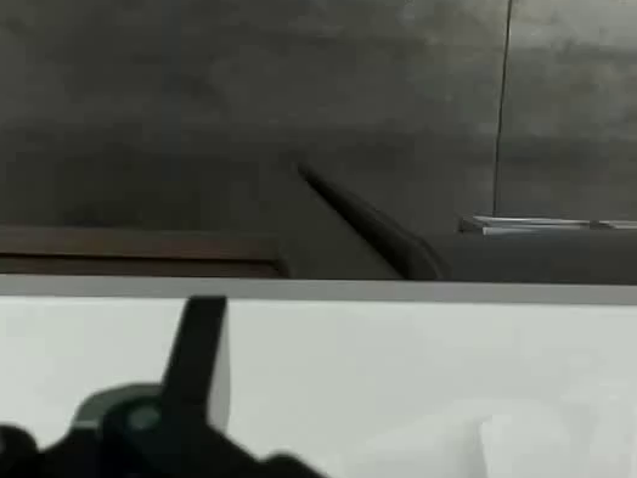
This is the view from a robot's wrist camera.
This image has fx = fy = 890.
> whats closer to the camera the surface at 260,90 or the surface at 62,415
the surface at 62,415
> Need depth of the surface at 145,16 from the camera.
~1.27 m
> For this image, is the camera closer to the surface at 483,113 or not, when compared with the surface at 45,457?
nope
